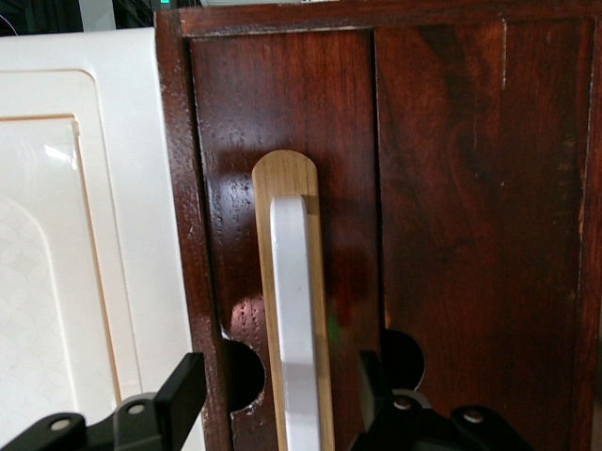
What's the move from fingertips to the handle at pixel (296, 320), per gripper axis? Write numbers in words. Right nine millimetres, then up nineteen millimetres, then back fifteen millimetres.
